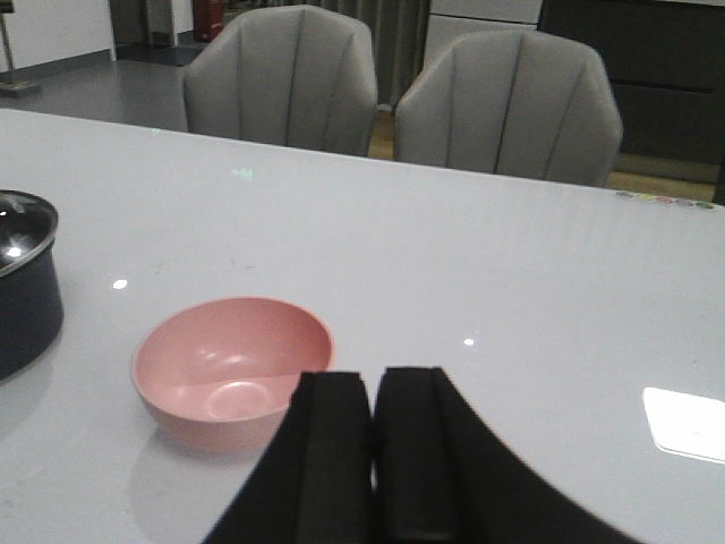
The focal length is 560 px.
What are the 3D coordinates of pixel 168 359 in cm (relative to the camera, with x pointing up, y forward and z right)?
(-7.3, 40.3, -13.7)

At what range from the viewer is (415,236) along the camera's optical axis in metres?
0.686

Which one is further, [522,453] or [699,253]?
[699,253]

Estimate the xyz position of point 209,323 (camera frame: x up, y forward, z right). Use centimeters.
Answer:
(-4.9, 42.8, -11.5)

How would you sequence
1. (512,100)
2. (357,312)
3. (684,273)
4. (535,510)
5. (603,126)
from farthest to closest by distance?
(512,100), (603,126), (684,273), (357,312), (535,510)

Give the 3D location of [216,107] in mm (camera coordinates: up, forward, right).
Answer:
(371, 1370, -348)

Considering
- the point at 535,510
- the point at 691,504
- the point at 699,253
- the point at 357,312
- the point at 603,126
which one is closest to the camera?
the point at 535,510

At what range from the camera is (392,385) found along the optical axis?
0.355 ft

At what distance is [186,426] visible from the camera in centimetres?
33.5

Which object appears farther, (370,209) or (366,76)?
(366,76)

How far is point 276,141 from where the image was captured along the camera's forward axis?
144.2 centimetres

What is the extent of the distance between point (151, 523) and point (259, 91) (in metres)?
1.216

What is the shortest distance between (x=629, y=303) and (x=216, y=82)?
109.8 cm

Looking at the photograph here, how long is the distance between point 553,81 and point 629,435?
0.974m

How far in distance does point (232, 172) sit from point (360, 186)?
0.193m

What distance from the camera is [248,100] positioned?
4.600 ft

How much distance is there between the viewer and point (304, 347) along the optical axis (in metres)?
0.435

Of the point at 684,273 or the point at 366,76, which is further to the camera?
the point at 366,76

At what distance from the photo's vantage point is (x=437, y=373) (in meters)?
0.111

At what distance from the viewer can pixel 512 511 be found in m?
0.071

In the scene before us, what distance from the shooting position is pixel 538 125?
4.074ft

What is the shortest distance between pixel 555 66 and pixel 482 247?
2.401ft

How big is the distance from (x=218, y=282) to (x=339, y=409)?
1.603ft
